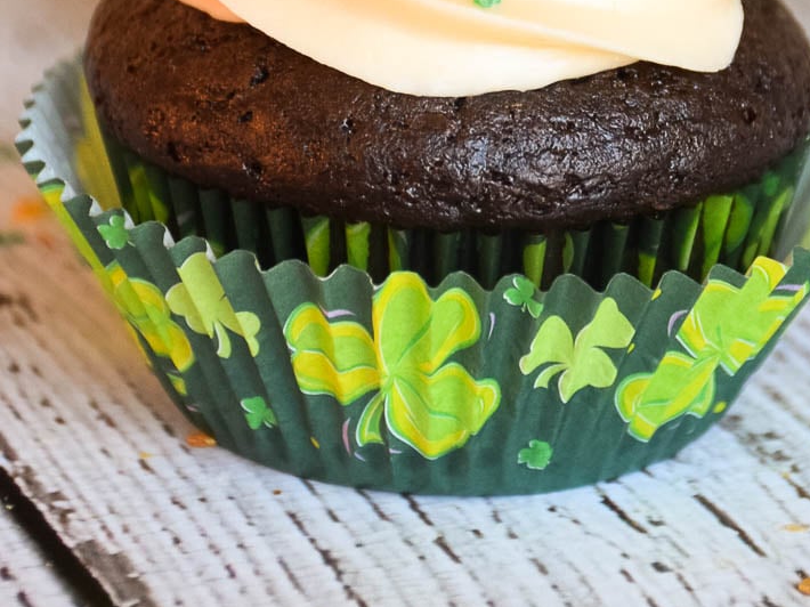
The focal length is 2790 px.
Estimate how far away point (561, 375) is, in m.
0.256
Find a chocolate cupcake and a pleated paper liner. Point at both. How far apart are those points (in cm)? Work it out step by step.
Chocolate cupcake: at (452, 124), depth ≈ 25.6 cm
Pleated paper liner: at (445, 336), depth ≈ 25.4 cm
Gap across the image ≈ 1.9 cm
Depth gap = 25.6 - 25.4 = 0.2 cm
Straight-line distance = sqrt(gap across the image^2 + depth gap^2) = sqrt(1.9^2 + 0.2^2) = 1.9 cm
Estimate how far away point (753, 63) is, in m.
0.270
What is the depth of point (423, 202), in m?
0.256
